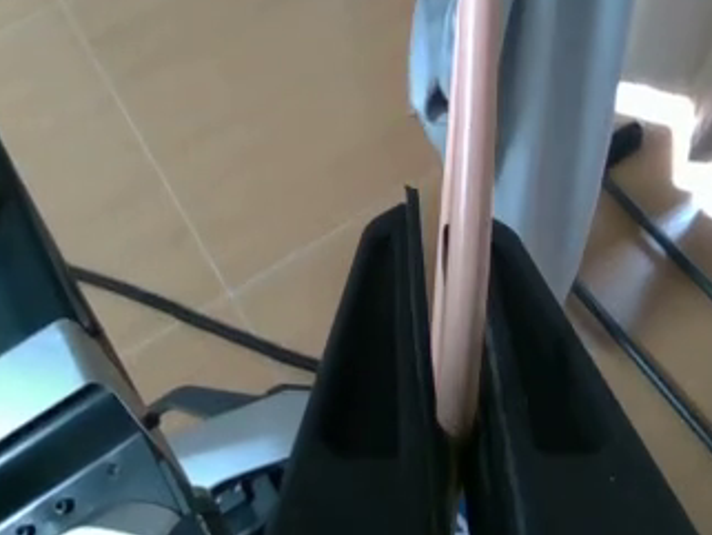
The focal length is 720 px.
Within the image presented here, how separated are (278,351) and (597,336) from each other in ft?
1.70

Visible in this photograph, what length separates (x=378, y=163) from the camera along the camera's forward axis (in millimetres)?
1334

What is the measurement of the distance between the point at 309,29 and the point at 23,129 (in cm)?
62.9

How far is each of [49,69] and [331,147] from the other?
0.68 meters

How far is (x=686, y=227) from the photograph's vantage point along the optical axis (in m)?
1.17

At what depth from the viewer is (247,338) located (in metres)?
1.23

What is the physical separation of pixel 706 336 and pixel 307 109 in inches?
32.43

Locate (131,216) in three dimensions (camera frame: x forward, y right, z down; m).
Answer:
(1.384, -0.418, -0.096)

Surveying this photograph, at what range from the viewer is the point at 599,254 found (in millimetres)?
1182

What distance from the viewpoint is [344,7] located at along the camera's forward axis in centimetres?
149.6

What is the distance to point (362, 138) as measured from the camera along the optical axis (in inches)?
53.60

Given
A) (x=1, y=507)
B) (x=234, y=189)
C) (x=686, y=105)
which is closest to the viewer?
(x=1, y=507)

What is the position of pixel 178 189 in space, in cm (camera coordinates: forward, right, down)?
(138.9, -33.2, -14.7)

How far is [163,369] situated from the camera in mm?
1241

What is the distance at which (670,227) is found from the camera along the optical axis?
46.28 inches

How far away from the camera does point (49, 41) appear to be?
1.61 meters

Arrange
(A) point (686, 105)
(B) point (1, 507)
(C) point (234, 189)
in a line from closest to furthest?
(B) point (1, 507) < (A) point (686, 105) < (C) point (234, 189)

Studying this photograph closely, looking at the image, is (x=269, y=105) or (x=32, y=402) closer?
(x=32, y=402)

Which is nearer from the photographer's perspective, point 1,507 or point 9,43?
point 1,507

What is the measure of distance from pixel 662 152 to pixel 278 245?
0.69 metres

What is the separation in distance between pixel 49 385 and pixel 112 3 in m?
1.40

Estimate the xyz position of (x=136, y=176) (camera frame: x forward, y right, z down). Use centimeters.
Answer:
(141.9, -42.1, -17.6)

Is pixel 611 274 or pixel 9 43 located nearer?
pixel 611 274
